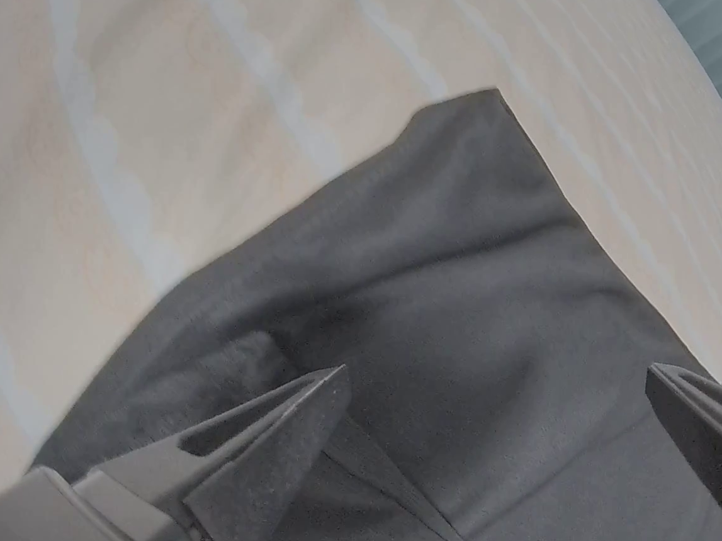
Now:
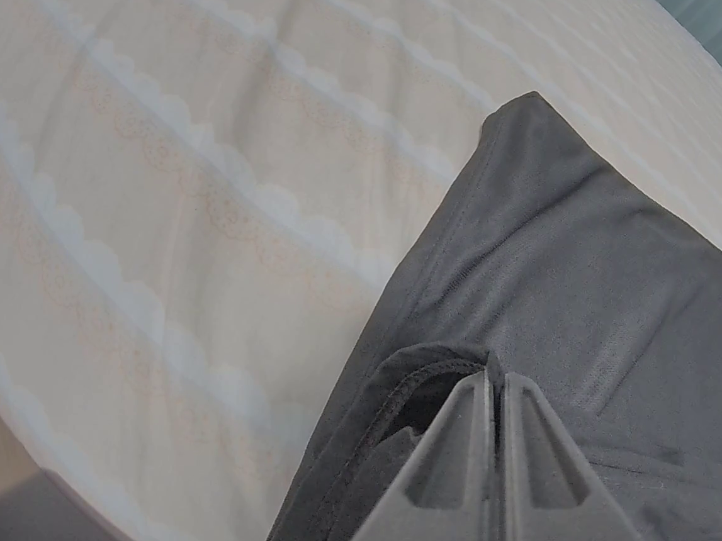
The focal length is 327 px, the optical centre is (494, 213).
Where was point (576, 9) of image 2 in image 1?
[608, 34]
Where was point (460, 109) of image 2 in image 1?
[392, 86]
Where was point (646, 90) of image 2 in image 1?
[662, 144]
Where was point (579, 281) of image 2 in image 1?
[467, 374]
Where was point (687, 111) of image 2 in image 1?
[702, 182]
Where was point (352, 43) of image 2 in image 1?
out of view
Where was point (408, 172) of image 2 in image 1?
[270, 148]
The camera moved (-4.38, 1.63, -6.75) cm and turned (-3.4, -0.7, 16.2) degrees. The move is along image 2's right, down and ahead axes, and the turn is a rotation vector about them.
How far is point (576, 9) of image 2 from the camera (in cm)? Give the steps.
Same point in image 1: (608, 34)
Lens distortion: too large to triangulate
Depth ~ 43.5 cm
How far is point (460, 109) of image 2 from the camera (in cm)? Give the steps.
Same point in image 1: (392, 86)
Lens distortion: too large to triangulate
Depth ~ 22.0 cm
